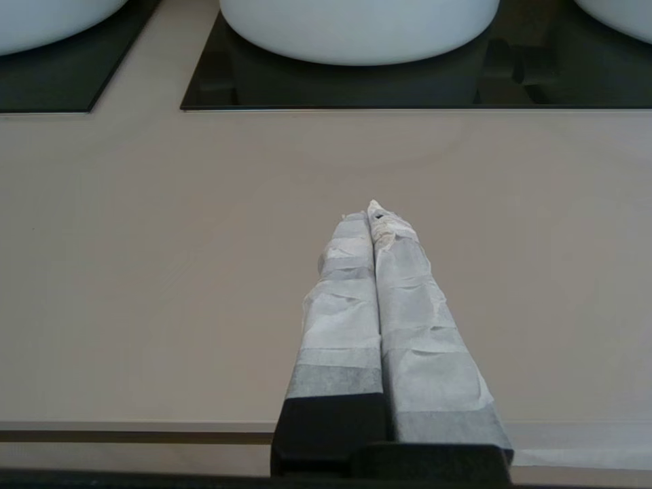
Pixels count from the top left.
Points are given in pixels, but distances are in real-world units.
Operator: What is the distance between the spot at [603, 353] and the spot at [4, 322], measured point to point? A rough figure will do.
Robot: 14 in.
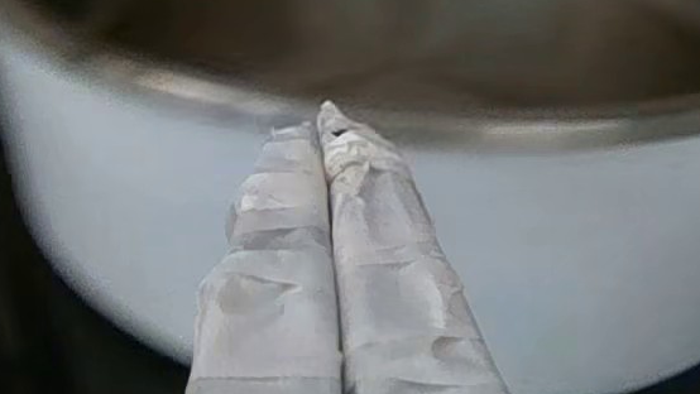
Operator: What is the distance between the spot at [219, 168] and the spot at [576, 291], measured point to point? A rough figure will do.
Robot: 4 in.
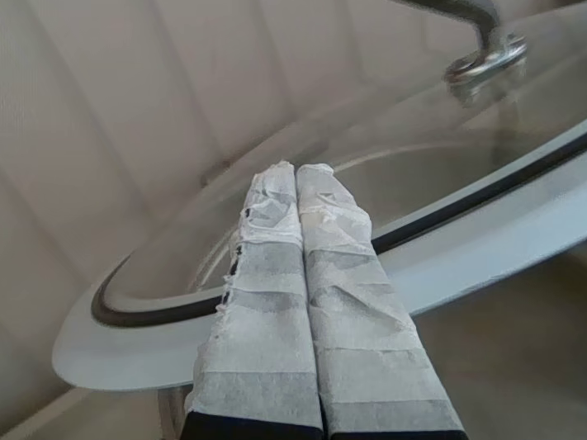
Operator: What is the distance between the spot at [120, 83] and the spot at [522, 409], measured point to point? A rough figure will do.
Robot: 14 in.
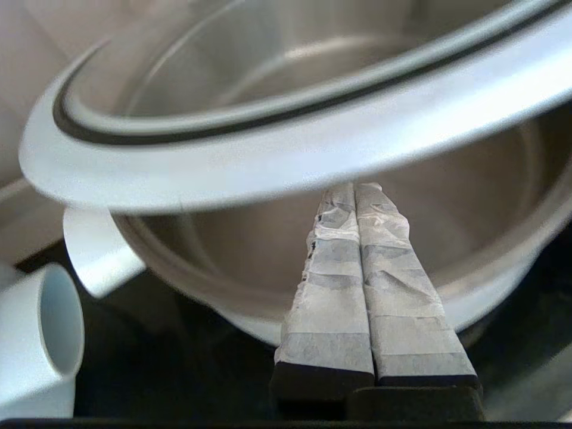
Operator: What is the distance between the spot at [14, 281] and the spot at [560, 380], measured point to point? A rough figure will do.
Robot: 16 in.
